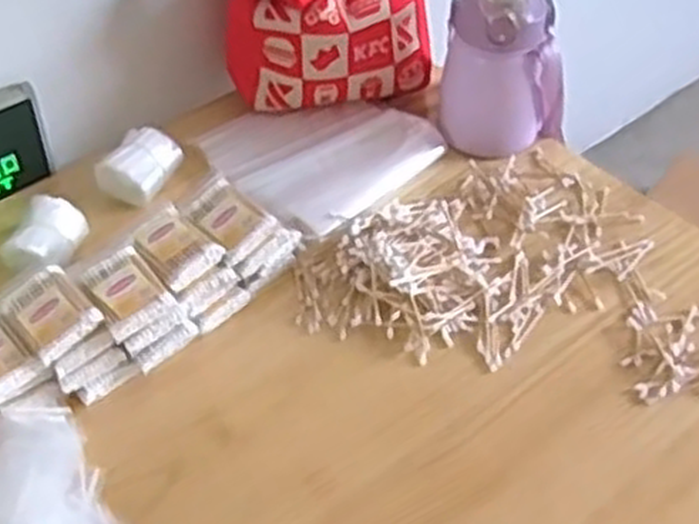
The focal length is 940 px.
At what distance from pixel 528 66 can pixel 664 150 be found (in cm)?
98.3

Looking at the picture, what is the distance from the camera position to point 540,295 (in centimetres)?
83.6

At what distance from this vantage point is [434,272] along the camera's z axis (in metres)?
0.823

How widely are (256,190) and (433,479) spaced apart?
35.8 cm

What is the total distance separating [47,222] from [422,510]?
42.4cm

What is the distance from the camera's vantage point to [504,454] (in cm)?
72.4

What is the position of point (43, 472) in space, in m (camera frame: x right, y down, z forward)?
(-0.228, 0.157, 0.697)

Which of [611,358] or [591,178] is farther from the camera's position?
[591,178]

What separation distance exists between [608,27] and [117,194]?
1.627 m

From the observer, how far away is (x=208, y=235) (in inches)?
31.54

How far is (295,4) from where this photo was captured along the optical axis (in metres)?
0.928

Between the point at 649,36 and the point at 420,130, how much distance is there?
1.449 m

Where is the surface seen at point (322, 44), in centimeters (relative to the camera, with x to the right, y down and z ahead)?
(-2.7, -21.9, 94.8)

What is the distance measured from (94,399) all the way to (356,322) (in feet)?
0.752

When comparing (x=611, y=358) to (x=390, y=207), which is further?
(x=390, y=207)

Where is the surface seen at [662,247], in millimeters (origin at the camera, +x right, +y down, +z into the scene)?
(293, -14, 883)

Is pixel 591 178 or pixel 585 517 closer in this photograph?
pixel 585 517

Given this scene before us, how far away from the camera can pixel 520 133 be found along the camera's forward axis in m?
0.961

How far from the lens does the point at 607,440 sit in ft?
2.399

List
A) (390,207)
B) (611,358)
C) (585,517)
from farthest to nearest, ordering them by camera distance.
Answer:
(390,207) → (611,358) → (585,517)

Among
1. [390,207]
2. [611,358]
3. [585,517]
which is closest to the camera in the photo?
[585,517]

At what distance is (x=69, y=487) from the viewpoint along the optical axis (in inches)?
27.29

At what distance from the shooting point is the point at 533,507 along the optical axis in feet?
2.278
